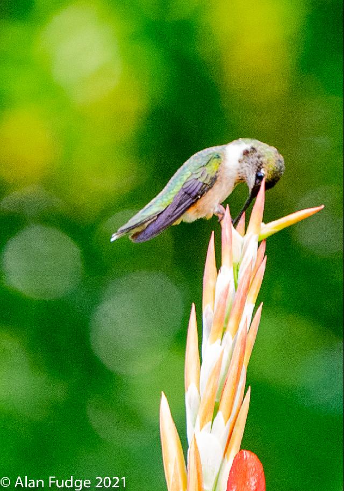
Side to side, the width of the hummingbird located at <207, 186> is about 2.9 cm.
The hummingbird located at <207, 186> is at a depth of 29.4 cm.
